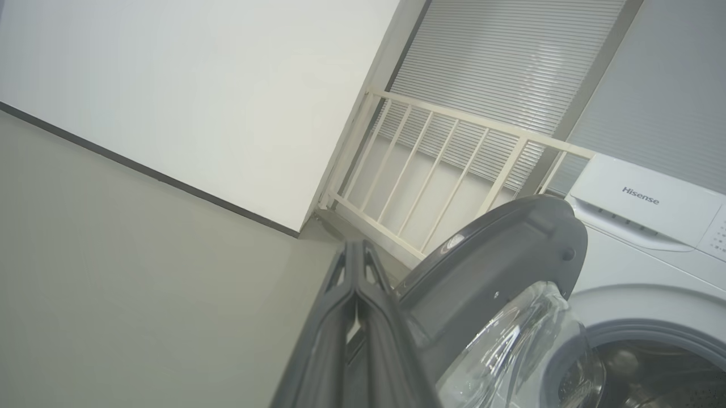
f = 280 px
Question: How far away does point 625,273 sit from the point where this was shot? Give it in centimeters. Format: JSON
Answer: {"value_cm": 42.2}

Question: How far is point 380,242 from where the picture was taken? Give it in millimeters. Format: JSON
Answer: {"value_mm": 1605}

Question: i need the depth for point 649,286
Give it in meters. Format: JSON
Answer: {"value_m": 0.407}

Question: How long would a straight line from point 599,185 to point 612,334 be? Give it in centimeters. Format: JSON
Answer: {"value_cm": 24.9}

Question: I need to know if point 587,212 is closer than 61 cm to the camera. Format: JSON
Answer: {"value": true}

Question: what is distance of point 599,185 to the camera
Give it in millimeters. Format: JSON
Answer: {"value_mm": 460}

